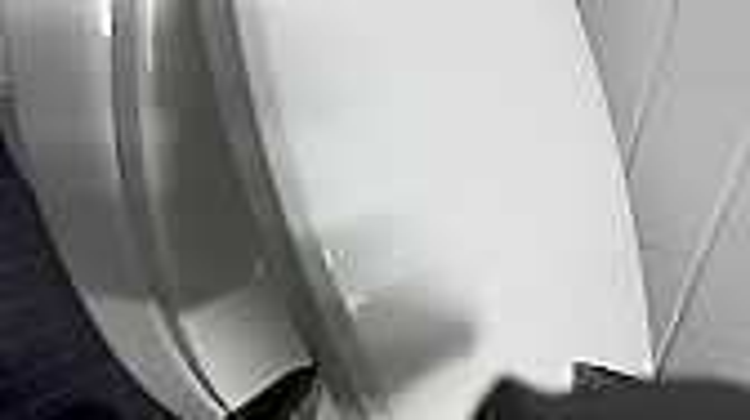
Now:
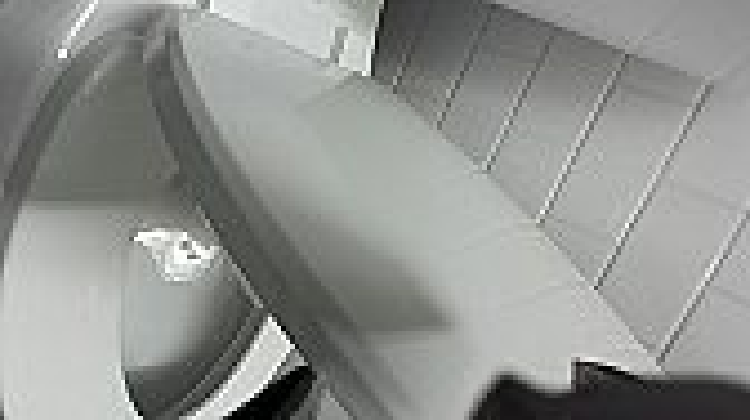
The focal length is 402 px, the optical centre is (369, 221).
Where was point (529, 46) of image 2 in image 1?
out of view
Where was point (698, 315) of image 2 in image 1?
out of view
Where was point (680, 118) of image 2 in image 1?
out of view
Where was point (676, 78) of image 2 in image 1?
out of view
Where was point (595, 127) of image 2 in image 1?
out of view
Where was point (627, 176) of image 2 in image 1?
out of view
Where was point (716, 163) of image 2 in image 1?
out of view
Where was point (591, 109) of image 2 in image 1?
out of view
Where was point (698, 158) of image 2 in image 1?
out of view
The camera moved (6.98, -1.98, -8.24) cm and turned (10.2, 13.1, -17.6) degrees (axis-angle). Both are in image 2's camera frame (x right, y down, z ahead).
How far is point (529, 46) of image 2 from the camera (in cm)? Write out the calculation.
Match in image 1: out of view, so can't triangulate
Depth ≈ 52.8 cm
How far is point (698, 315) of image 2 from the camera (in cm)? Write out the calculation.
Match in image 1: out of view, so can't triangulate
Depth ≈ 42.4 cm
